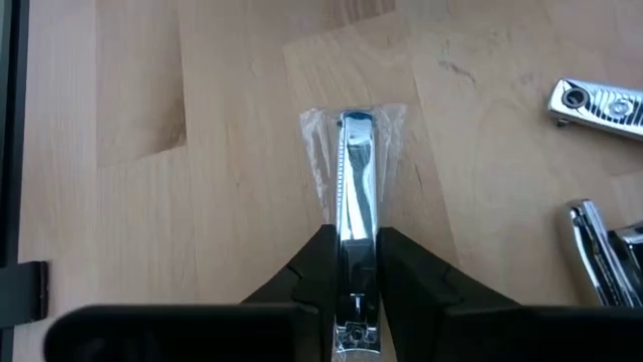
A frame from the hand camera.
In this image, the depth of pixel <208, 31> is roughly fourteen centimetres.
Pixel <541, 246> sits ten centimetres from the camera.
Looking through the camera, pixel <75, 95> is about fifteen centimetres away.
The range from the camera to pixel <614, 72> is eleven centimetres.
The camera sees pixel <91, 178> at a depth of fourteen centimetres.
The distance from the camera to pixel <44, 252> is fourteen centimetres.
